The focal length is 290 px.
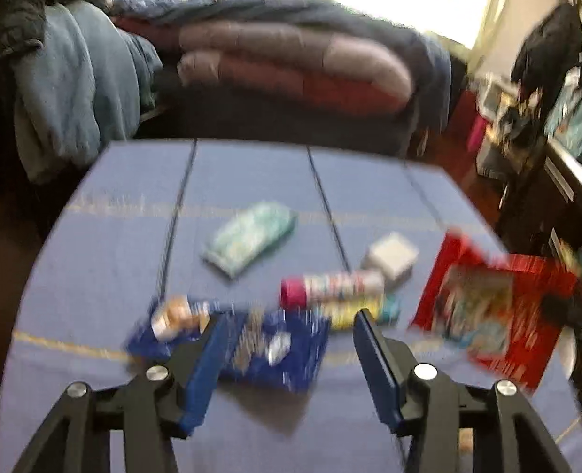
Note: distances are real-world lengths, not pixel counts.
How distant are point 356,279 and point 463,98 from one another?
278.1 centimetres

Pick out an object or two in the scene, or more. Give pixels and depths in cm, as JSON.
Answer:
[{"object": "blue tablecloth", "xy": [112, 259], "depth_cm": 22.7}, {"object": "blue waffle-biscuit wrapper", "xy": [244, 344], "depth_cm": 16.7}]

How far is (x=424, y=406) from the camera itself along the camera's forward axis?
0.06m

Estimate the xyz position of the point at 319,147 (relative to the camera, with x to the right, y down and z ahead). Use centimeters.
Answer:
(5.8, -18.5, 58.0)

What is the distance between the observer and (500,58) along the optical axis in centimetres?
185.8

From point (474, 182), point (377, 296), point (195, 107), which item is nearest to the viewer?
point (377, 296)

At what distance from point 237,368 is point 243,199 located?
0.655ft

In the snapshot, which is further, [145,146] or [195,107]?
[195,107]

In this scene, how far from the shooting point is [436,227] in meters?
0.35

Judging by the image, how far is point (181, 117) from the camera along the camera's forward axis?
2.276ft

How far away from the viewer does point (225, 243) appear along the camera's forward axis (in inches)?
9.81

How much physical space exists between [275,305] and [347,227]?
13.1 centimetres

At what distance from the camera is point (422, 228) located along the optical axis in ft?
1.11

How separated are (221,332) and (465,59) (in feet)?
10.36

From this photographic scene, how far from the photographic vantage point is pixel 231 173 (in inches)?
13.73

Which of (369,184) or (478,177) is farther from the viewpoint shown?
(478,177)

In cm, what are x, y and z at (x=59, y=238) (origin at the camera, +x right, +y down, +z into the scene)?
(-23.9, 0.0, 22.9)

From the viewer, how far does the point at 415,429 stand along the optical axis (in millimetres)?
59
